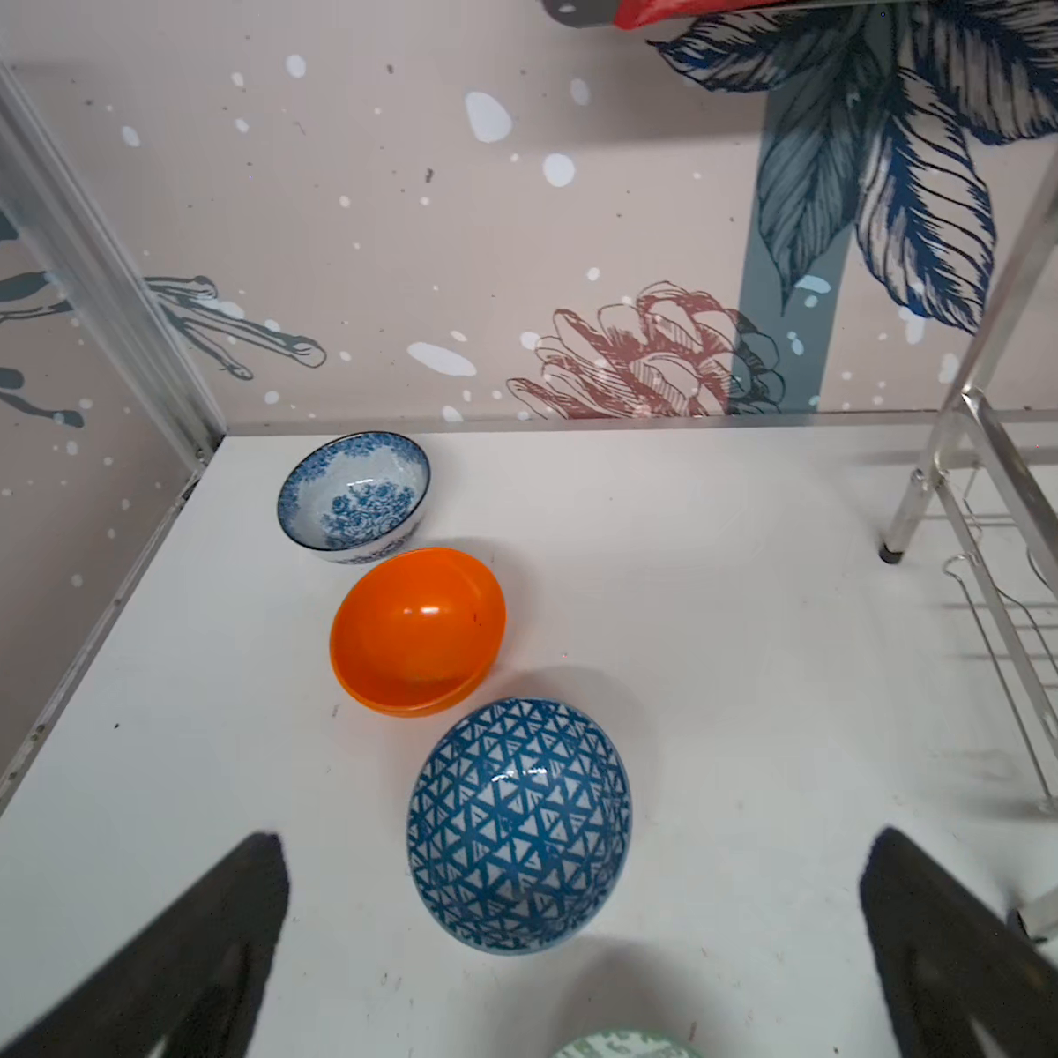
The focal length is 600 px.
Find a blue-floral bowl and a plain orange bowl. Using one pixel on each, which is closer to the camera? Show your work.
Blue-floral bowl: at (353, 497), depth: about 51.1 cm
Plain orange bowl: at (424, 614), depth: about 42.3 cm
Depths: 42.3 < 51.1
Answer: plain orange bowl
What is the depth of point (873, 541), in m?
0.467
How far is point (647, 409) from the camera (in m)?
0.604
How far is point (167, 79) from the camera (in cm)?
42.3
